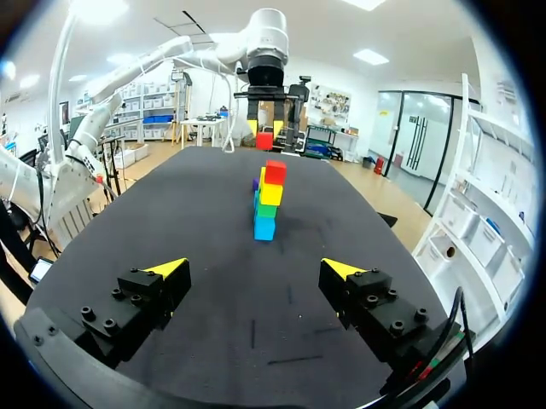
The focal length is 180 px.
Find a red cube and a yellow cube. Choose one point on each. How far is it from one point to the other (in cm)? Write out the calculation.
Red cube: at (275, 169), depth ≈ 26.8 cm
Yellow cube: at (271, 192), depth ≈ 27.7 cm
Difference in the image plane ≈ 3.4 cm
Depth difference = 27.7 - 26.8 = 0.9 cm
Distance = √(difference in the image plane² + depth difference²) = √(3.4² + 0.9²) = 3.5 cm
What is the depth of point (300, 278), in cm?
23.1
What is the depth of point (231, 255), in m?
0.256
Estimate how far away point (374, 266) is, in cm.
25.5
